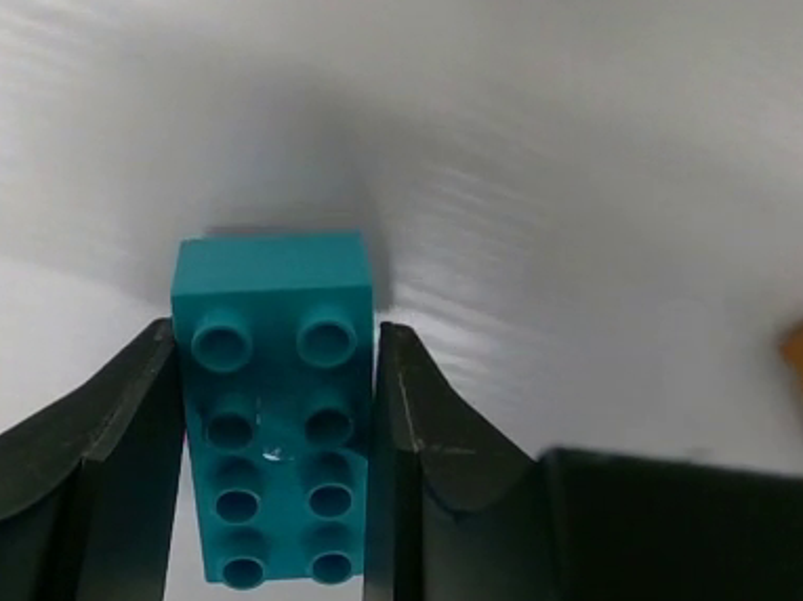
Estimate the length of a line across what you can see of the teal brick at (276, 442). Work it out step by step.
Actual size: about 6.3 cm
Edges: (270, 236), (280, 579)
Apparent size = sqrt((280 - 270)^2 + (579 - 236)^2) = 343 px
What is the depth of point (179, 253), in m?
0.14
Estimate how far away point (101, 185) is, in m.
0.15
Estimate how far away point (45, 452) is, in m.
0.09
